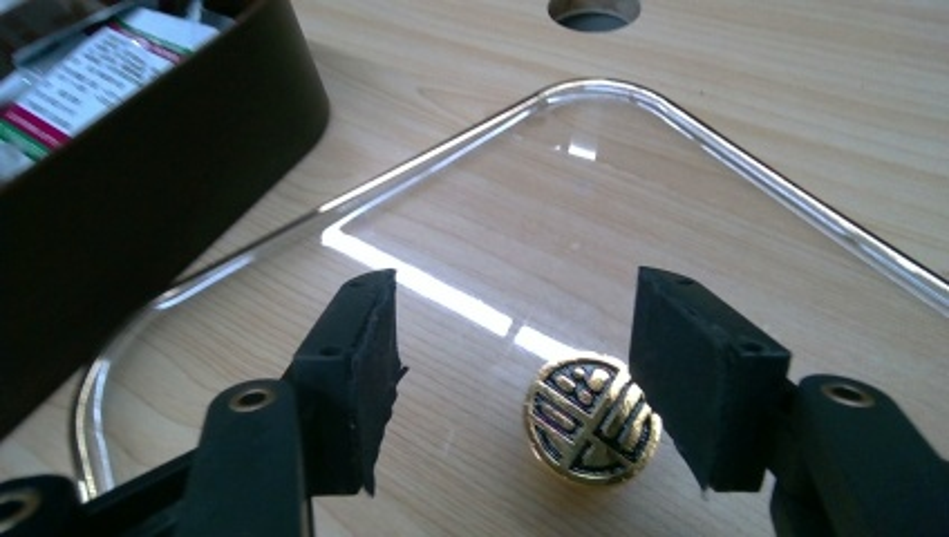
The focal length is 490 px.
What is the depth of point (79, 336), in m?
0.17
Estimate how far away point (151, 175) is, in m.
0.16
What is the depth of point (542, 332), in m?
0.16
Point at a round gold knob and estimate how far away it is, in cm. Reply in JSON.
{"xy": [594, 426], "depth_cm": 11.9}
